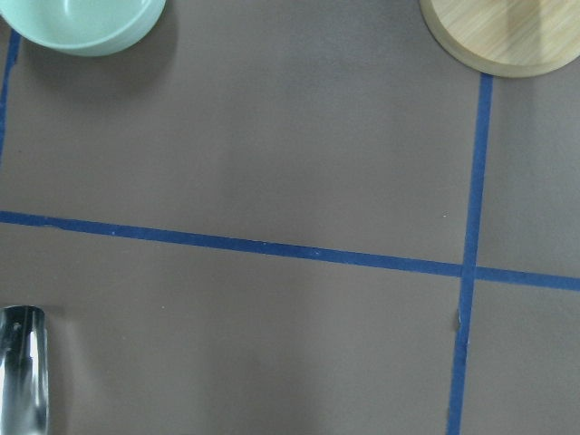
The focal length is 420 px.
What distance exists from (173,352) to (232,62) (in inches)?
9.64

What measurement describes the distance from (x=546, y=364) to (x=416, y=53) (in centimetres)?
26.5

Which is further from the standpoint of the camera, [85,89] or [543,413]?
[85,89]

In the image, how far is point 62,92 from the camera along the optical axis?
14.18 inches

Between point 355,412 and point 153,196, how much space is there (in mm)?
239

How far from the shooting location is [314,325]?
33.5 cm

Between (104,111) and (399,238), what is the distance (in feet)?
0.88

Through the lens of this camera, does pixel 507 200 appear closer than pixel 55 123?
Yes

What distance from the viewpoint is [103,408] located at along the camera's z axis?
1.126 feet

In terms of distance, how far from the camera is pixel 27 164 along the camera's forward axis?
0.36 m

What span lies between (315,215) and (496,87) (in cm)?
17.7

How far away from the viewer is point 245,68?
0.35 m

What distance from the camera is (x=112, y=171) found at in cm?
35.3

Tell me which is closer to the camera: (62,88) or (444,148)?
(444,148)

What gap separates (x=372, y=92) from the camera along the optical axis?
0.34 meters

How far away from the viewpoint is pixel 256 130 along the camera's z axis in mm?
347

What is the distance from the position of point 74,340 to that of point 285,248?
192 millimetres

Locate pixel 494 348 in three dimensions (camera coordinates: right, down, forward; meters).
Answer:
(0.157, 0.103, 0.324)

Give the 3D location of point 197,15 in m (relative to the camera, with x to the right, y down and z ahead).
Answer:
(-0.080, -0.170, 0.355)

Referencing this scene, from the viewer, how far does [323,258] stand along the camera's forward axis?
337 millimetres

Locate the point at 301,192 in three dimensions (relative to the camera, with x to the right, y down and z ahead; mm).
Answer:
(8, -19, 342)
